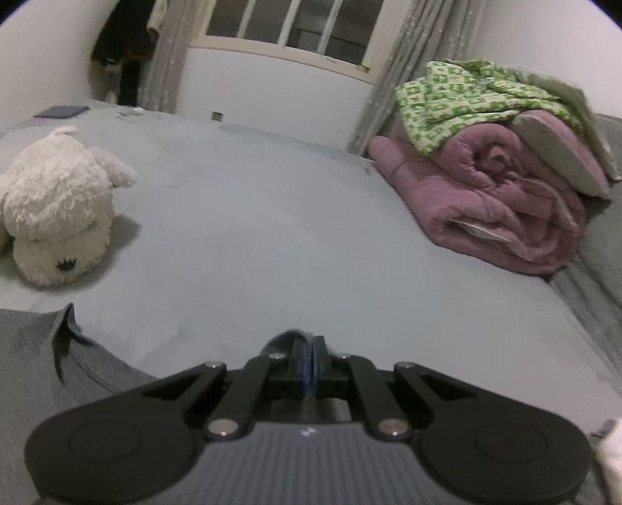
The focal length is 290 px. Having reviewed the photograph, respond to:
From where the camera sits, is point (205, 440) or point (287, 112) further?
point (287, 112)

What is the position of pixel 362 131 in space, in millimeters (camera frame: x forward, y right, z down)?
(1765, 369, -948)

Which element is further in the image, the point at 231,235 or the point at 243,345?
the point at 231,235

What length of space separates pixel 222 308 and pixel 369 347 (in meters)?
0.140

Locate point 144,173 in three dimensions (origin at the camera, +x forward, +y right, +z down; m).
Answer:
(0.438, -0.292, -0.177)

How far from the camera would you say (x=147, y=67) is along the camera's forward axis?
147.2 cm

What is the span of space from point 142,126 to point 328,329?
0.858 m

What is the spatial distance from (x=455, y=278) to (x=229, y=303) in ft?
1.201

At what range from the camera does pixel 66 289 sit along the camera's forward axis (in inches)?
7.94

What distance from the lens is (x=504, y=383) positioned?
0.866 feet

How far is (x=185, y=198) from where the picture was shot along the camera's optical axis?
15.71 inches

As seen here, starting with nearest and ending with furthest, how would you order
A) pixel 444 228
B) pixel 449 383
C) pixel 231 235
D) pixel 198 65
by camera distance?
pixel 449 383 < pixel 231 235 < pixel 444 228 < pixel 198 65

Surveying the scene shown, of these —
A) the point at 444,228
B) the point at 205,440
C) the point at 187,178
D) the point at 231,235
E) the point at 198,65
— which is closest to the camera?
the point at 205,440

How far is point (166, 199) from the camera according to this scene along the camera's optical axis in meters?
0.383

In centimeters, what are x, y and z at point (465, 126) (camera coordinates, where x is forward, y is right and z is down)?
(49.5, 33.7, -31.3)

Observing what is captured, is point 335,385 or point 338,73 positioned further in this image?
point 338,73

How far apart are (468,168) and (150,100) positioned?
6.976ft

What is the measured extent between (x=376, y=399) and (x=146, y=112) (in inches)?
50.99

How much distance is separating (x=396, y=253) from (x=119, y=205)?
424 millimetres

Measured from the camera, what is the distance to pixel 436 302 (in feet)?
1.186

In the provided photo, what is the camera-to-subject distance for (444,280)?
0.423 meters

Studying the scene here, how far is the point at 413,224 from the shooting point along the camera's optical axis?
586 millimetres

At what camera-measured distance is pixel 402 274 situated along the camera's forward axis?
0.397m
